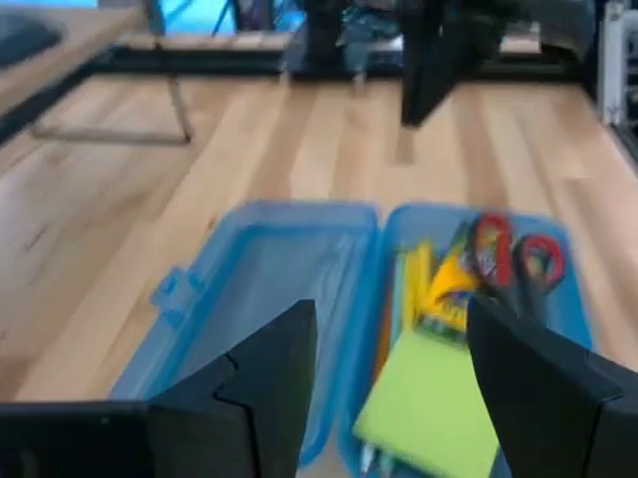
Which sits closer to the camera, pixel (359, 223) or pixel (344, 43), in this frame?

Pixel (359, 223)

What's the z-distance of pixel (590, 169) from the camera? A rough figure will do.

17 in

Figure out whether pixel (406, 446) or pixel (322, 94) is nearer the camera.

Pixel (406, 446)

